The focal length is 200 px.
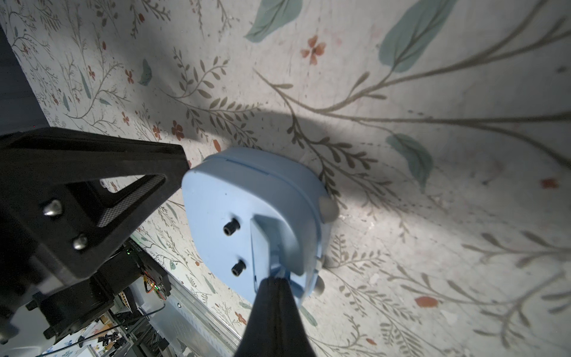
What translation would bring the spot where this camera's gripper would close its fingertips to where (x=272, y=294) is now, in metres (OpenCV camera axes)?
(-0.002, -0.006, -0.015)

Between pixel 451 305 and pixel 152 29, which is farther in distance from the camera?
pixel 152 29

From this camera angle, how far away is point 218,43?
0.12m

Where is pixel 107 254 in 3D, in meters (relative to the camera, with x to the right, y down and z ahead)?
(-0.095, 0.042, 0.112)

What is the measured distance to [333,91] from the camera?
0.10 m

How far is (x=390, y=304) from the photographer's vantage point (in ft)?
0.41

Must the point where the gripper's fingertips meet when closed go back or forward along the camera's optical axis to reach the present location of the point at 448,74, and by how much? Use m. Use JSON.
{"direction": "back", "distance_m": 0.024}

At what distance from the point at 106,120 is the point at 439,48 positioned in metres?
0.33

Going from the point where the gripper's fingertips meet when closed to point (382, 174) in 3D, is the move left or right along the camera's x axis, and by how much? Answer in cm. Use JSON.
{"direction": "right", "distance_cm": 5.1}

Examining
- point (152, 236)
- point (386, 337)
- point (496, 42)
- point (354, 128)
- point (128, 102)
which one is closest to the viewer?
point (496, 42)

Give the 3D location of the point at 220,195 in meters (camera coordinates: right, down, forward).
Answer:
(-0.031, 0.010, 0.109)

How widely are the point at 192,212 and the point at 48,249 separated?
2.58 inches

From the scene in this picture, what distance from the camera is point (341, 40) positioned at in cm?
8.5

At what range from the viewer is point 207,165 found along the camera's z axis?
4.49 inches

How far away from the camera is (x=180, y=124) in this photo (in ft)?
0.56

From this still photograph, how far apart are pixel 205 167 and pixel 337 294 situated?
0.409 ft

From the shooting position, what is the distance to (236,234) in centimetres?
11.5

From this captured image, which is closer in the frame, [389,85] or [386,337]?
[389,85]

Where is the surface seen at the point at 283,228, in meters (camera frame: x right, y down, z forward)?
(0.003, 0.023, 0.093)

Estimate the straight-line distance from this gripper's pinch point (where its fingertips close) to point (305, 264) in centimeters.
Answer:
1.7

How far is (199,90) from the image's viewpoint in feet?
0.47

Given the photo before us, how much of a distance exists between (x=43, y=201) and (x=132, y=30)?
0.14 metres

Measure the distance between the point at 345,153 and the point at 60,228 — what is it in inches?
5.59

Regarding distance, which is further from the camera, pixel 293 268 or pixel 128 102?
pixel 128 102

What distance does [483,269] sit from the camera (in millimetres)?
89

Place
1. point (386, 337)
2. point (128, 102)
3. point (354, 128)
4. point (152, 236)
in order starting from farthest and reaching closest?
point (152, 236) > point (128, 102) > point (386, 337) > point (354, 128)
